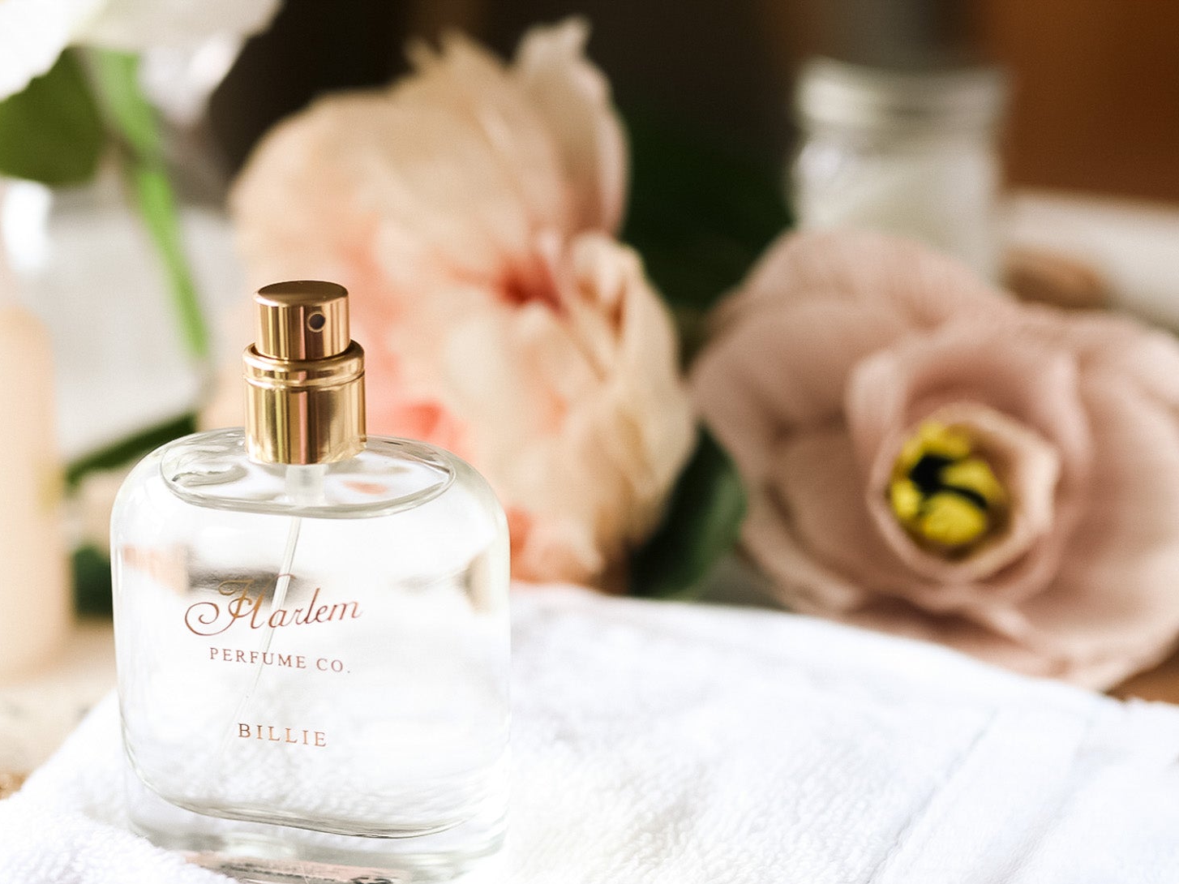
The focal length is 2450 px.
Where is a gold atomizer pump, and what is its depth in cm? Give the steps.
Location: (304, 377)
Edges: (302, 281), (306, 463)
Size in the image = √((306 − 302)² + (463 − 281)²) = 182 px
Physical size ≈ 2.9 cm
Depth = focal length × physical size ÷ size in the image = 2450 × 2.9 ÷ 182 = 39.0 cm
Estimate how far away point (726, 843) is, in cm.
40.1
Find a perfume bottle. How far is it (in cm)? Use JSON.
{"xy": [312, 634], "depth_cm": 39.8}
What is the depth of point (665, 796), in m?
0.41
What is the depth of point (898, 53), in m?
0.64
